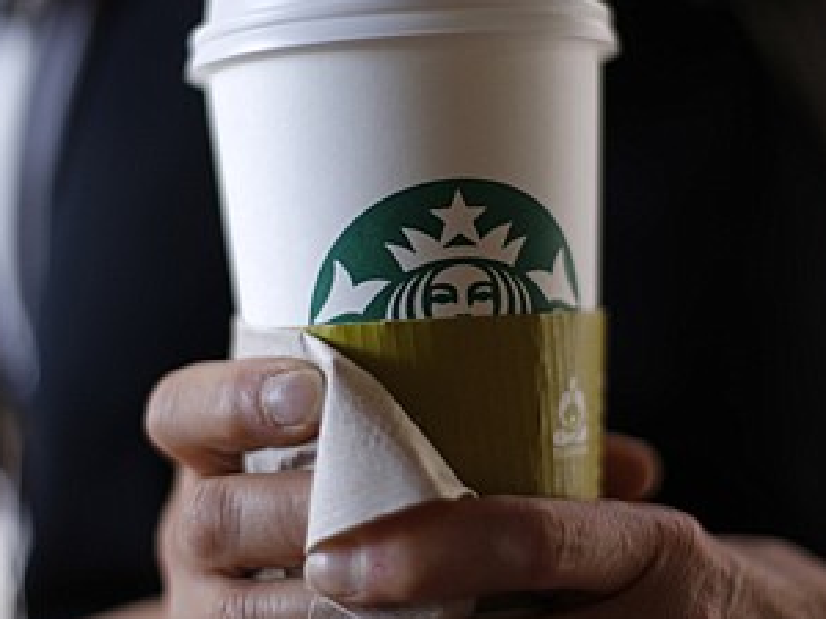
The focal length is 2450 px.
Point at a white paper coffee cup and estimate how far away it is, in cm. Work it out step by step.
Pixel: (406, 127)
Endpoints: (213, 127), (598, 127)
Apparent span = 598 − 213 = 385 px
Physical span ≈ 8.3 cm
Depth = focal length × physical span ÷ apparent span = 2450 × 8.3 ÷ 385 = 52.8 cm
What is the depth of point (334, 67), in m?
0.53
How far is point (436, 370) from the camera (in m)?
0.52
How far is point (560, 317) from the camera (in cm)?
52.9
